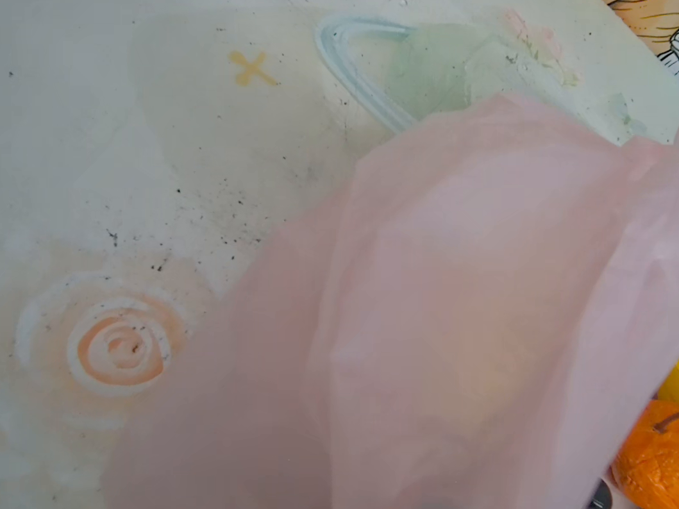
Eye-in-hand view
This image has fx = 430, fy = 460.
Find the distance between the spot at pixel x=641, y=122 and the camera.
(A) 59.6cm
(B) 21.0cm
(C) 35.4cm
C
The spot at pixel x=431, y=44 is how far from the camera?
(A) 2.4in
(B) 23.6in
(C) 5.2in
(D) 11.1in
D
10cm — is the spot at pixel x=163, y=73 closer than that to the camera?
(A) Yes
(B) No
B
